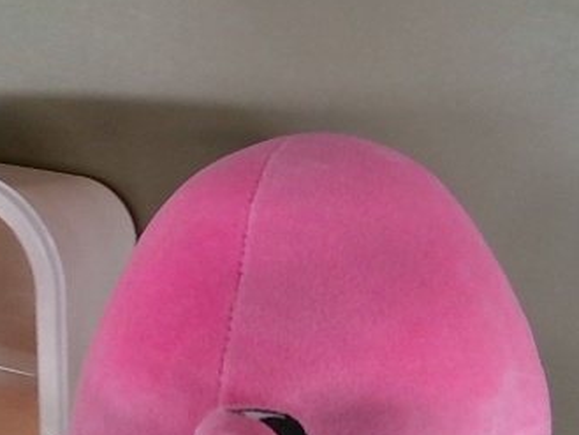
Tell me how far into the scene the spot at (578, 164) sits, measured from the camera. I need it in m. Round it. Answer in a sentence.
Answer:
The distance between the lens and the spot at (578, 164) is 0.41 m.
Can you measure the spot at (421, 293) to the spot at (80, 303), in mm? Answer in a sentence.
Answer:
The segment joining the spot at (421, 293) and the spot at (80, 303) has a length of 274 mm.
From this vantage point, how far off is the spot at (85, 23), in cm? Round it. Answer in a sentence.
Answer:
The distance between the lens and the spot at (85, 23) is 49 cm.
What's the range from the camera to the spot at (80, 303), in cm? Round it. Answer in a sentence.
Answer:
From where the picture was taken, the spot at (80, 303) is about 40 cm away.
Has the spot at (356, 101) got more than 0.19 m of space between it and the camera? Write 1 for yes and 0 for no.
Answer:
1
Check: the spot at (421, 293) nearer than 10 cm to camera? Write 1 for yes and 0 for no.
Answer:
0
